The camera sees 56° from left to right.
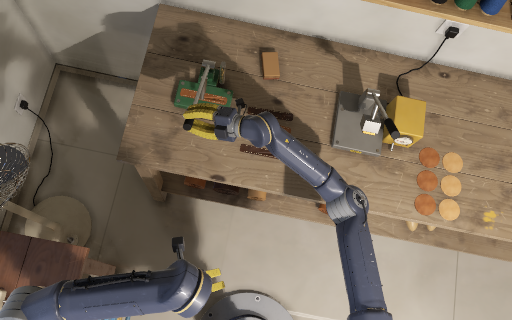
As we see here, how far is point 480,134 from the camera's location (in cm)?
184.1

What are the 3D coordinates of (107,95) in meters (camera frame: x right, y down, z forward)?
(-0.819, -0.356, 2.662)

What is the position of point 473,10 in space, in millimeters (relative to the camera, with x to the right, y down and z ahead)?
(604, -415, 1341)

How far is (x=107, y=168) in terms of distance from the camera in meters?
2.56

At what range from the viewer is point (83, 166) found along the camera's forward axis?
2.54 m

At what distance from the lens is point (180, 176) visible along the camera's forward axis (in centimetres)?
232.7

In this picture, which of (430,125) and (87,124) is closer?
(430,125)

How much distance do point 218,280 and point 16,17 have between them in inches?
60.65

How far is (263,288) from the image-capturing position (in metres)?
2.47

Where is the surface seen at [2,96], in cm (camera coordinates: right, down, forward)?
(-111.4, -27.9, 212.0)

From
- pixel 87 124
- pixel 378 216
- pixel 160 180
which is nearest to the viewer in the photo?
pixel 160 180

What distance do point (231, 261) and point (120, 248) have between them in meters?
0.57

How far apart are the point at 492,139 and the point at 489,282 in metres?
1.11

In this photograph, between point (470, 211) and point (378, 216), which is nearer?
point (470, 211)

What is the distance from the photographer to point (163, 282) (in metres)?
0.85

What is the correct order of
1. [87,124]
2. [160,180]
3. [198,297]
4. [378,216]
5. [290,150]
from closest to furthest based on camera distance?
[198,297] < [290,150] < [160,180] < [378,216] < [87,124]

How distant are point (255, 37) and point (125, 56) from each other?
0.82 m

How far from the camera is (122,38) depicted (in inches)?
86.70

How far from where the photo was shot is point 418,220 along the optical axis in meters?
1.73

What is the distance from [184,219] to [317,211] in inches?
27.48

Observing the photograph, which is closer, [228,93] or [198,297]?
[198,297]

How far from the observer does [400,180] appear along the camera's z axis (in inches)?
69.30

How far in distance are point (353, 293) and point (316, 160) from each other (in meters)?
0.38
